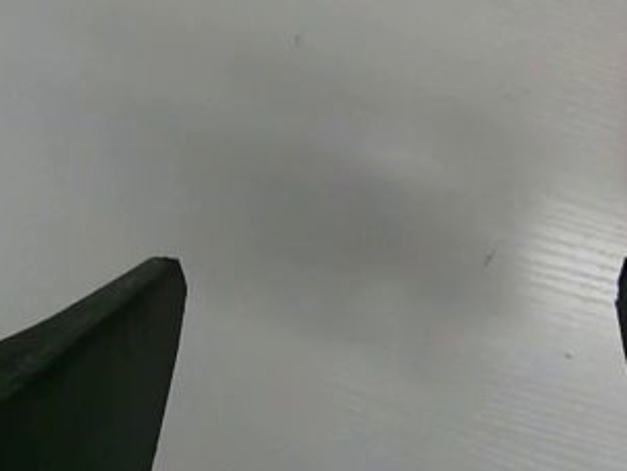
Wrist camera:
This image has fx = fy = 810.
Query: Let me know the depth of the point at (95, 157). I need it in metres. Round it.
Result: 0.40 m
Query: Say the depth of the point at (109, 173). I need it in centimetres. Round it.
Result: 39 cm
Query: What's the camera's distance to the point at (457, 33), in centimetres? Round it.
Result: 36 cm
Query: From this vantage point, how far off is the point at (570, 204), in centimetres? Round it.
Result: 36 cm
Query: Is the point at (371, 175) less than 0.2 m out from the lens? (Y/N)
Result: N
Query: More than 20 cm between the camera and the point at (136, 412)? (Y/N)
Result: N
